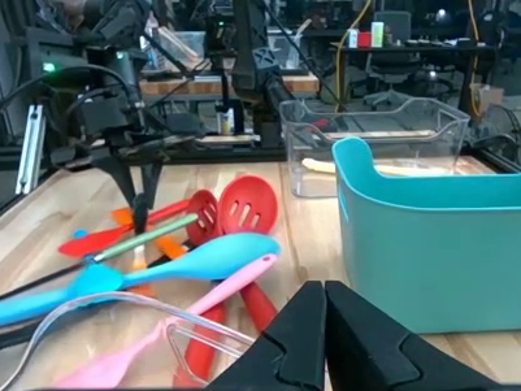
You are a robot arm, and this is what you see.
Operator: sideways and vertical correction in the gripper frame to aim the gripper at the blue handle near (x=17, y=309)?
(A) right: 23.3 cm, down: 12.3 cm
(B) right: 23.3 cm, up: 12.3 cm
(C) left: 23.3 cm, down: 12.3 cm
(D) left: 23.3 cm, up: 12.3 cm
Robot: C
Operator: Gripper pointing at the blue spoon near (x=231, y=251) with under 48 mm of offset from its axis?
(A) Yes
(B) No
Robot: B
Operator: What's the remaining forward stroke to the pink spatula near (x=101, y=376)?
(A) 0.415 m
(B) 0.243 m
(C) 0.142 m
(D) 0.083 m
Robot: C
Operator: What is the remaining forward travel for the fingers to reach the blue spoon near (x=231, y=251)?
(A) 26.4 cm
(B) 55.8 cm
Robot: A
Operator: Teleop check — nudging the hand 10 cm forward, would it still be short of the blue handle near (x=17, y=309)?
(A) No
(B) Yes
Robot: B
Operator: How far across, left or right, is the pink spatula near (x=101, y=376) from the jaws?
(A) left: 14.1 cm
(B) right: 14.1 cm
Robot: A
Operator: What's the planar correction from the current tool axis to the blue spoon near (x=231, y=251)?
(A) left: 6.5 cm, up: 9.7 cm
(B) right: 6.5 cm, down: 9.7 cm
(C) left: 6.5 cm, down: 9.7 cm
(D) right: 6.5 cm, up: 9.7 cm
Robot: C
